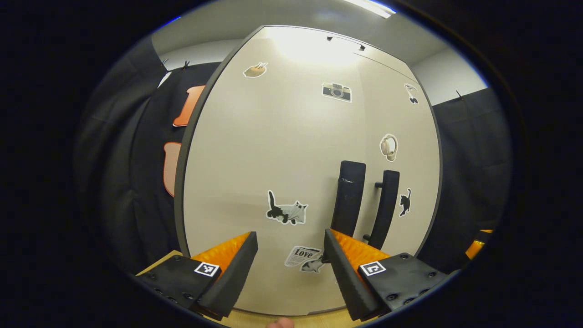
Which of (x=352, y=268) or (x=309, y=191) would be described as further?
(x=309, y=191)

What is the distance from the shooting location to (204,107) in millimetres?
182

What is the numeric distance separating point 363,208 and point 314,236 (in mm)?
86

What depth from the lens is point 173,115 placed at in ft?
1.934

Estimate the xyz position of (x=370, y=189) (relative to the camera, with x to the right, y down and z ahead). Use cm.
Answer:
(12.1, 4.0, 19.5)

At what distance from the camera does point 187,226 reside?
16.2 centimetres

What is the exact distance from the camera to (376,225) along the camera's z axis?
0.161 m

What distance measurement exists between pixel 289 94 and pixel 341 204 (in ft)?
0.619

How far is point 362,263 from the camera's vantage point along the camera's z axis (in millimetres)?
72

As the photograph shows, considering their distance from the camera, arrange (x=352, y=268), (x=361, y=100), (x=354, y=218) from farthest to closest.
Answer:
(x=361, y=100) → (x=354, y=218) → (x=352, y=268)

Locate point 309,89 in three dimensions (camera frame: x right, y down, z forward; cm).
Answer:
(3.0, -13.9, 20.3)

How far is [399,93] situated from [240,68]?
13.68 inches

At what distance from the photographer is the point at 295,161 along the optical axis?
7.40 inches

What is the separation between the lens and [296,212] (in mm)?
182

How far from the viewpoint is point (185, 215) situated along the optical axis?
16.4cm

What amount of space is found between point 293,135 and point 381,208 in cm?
16.6

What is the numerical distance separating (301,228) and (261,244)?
62 mm

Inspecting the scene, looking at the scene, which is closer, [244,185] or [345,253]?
[345,253]

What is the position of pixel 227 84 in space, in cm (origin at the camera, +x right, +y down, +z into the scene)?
(-10.7, -15.4, 19.0)

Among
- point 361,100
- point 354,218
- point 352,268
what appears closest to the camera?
point 352,268

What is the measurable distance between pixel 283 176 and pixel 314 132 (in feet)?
0.265

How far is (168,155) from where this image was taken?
1.875 feet

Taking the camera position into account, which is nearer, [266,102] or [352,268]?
[352,268]
